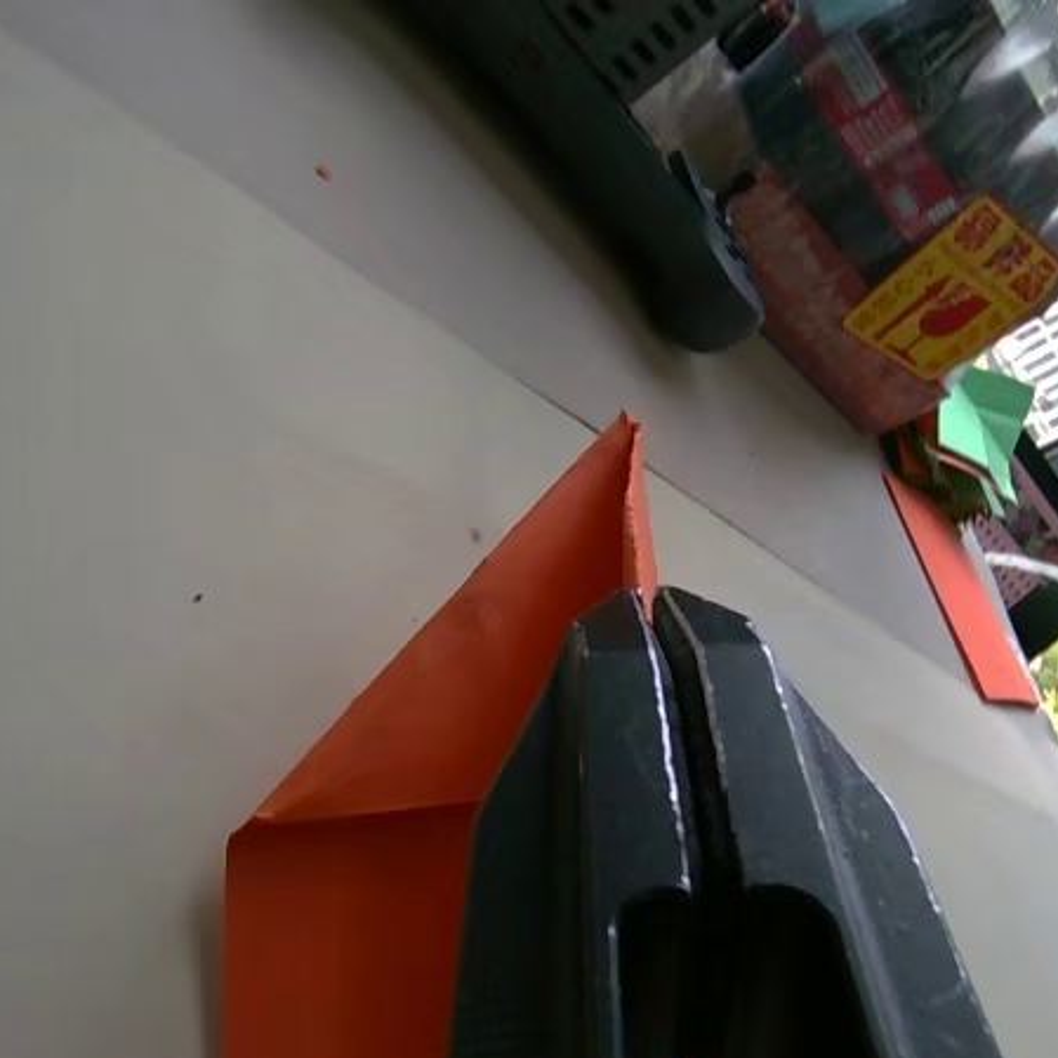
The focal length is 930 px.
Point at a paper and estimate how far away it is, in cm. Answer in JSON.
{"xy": [983, 665], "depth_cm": 51.9}
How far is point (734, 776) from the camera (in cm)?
6.6
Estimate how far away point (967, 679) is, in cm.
48.5
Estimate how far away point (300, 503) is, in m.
0.149
